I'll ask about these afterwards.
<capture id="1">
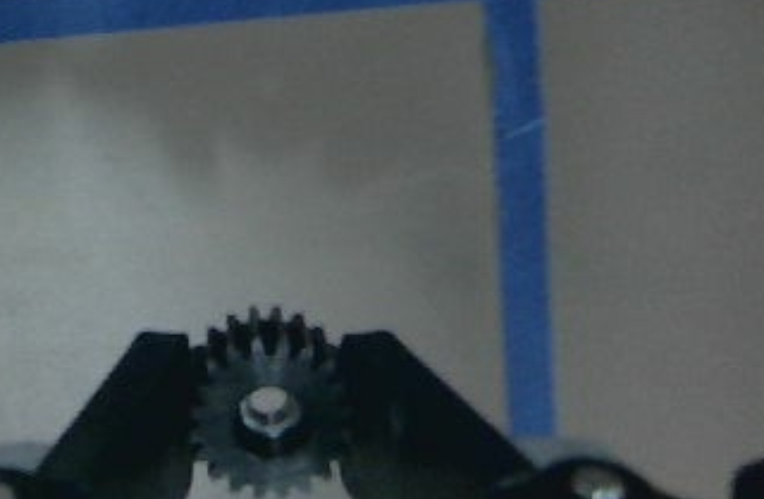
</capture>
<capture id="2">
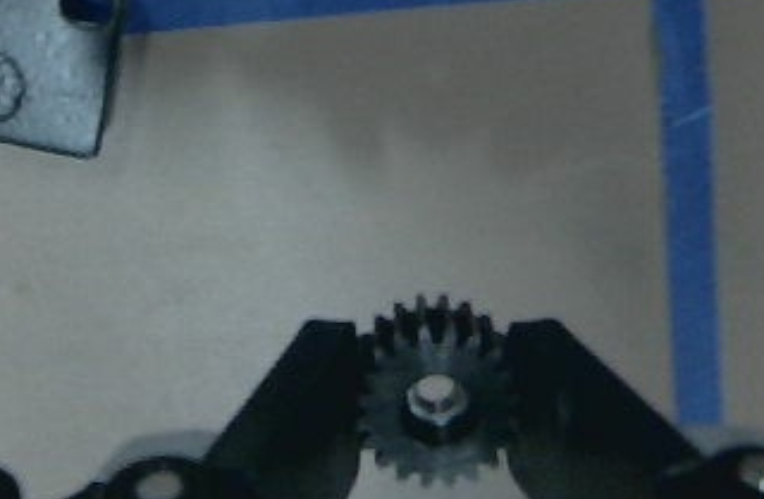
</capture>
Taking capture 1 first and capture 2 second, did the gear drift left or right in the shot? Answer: right
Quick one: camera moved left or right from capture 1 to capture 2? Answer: left
